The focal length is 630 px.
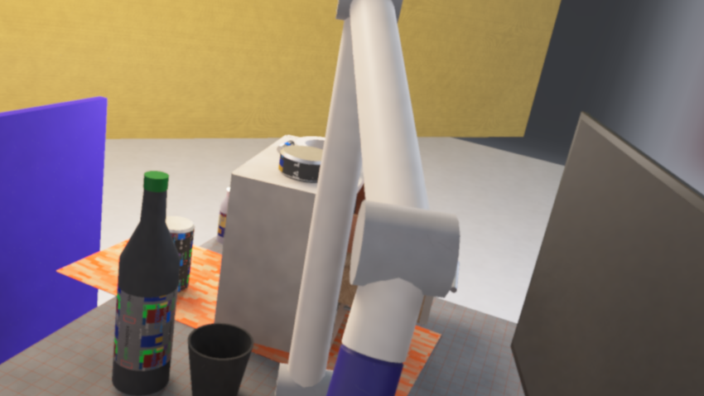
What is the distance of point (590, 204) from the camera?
702mm

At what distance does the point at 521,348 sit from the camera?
2.803 feet

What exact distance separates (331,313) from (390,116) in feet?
0.939

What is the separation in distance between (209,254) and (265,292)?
330 mm

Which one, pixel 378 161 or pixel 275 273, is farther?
pixel 275 273

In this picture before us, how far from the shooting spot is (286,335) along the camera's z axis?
985mm

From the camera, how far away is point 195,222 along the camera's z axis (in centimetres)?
286.9

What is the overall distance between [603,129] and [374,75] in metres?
0.328

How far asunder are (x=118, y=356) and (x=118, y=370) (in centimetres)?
2.1

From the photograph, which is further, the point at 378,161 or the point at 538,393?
the point at 538,393

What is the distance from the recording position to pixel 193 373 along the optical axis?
830mm

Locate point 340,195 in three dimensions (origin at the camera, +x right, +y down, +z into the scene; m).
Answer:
(-0.012, -0.002, 0.656)

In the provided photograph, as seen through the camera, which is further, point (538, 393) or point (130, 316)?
point (130, 316)

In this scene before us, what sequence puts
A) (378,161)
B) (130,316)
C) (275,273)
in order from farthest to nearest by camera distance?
1. (275,273)
2. (130,316)
3. (378,161)

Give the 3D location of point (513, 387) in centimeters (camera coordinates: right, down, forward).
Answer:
(26.1, 30.6, 101.4)

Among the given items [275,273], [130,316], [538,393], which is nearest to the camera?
[538,393]

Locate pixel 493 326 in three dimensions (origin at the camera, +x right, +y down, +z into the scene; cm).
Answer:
(26.7, 24.4, 118.9)

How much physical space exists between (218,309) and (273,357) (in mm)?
117

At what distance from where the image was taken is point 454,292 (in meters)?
0.998

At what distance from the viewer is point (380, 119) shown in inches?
18.78

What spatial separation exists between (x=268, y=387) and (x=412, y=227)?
1.940ft

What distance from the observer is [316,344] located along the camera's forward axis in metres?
0.687

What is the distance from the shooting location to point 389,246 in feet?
1.279
